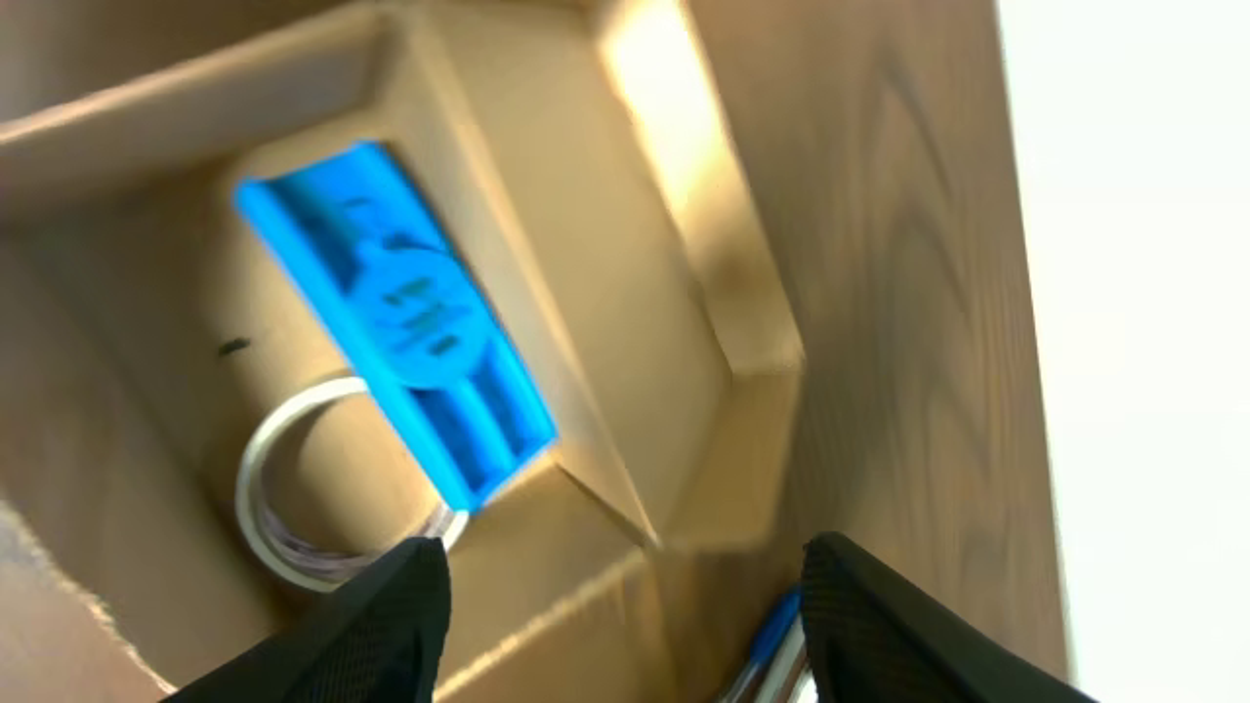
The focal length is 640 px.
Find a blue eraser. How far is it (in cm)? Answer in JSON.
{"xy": [340, 217], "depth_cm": 23.4}
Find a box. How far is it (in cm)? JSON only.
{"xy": [606, 233], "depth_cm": 25.6}
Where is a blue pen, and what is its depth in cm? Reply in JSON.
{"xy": [770, 635], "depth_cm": 37.7}
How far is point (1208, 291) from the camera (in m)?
0.351
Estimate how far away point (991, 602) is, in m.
0.471
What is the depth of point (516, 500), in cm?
29.8
